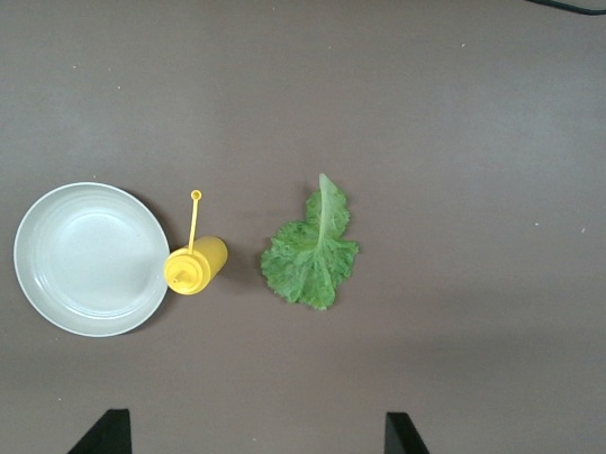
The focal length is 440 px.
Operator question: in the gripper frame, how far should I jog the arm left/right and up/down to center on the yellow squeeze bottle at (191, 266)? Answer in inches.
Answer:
left by 3.2 in; up by 1.0 in
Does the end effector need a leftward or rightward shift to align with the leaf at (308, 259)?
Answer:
right
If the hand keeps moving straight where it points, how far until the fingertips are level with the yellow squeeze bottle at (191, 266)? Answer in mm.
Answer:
262 mm
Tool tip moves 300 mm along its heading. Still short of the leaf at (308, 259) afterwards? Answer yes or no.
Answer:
yes
